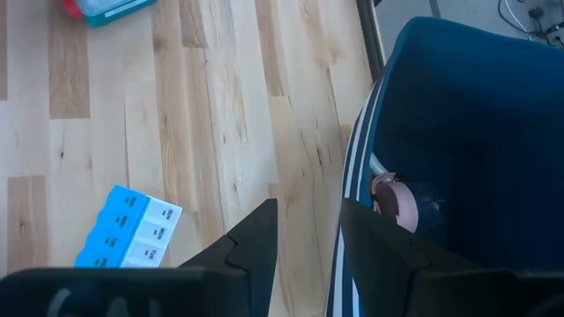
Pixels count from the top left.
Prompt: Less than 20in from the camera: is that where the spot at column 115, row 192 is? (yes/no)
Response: yes

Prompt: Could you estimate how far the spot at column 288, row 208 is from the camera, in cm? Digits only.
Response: 46.7

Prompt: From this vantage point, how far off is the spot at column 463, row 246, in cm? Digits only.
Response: 47.3

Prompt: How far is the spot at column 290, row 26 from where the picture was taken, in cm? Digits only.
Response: 53.6

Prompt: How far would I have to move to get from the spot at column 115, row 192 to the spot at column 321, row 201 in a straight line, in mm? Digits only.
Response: 308

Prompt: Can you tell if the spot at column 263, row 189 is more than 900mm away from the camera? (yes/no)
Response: no

